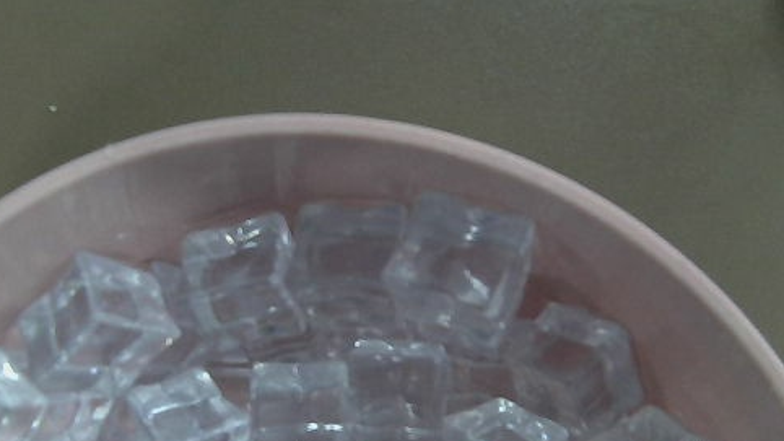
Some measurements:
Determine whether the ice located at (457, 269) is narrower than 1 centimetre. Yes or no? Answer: no
